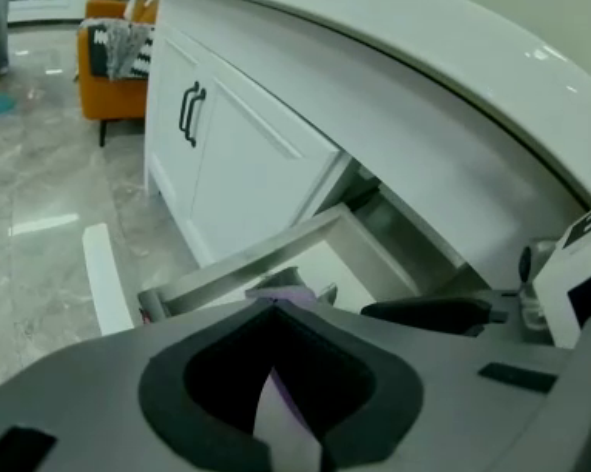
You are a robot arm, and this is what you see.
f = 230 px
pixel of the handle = x=195, y=116
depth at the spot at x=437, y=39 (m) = 0.094
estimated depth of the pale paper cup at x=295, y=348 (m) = Not in the image
